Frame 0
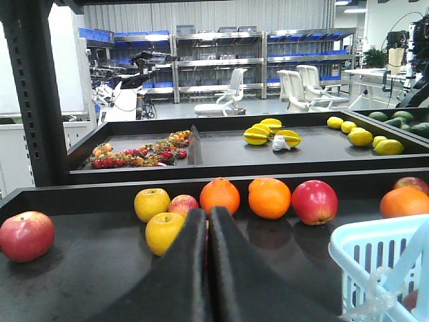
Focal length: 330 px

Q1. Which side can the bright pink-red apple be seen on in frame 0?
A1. right

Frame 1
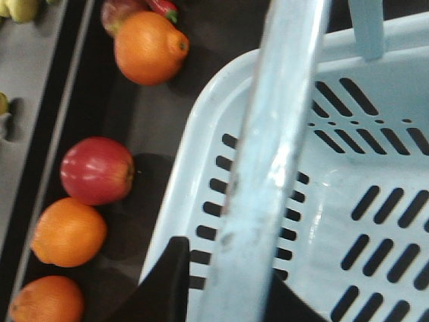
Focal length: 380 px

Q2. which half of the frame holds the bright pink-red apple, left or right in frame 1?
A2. left

